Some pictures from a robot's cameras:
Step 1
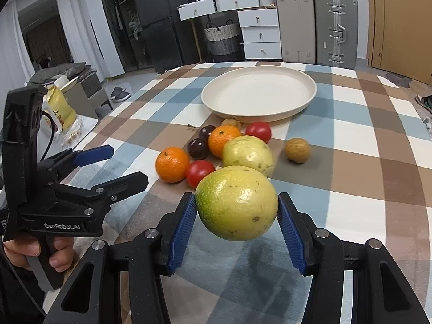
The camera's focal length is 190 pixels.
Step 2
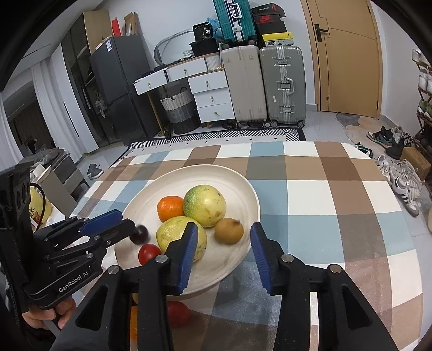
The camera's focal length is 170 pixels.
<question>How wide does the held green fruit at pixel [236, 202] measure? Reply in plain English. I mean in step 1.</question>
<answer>4.9 centimeters wide.</answer>
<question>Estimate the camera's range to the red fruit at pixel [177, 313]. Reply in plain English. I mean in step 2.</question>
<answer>Around 12.2 centimeters.</answer>
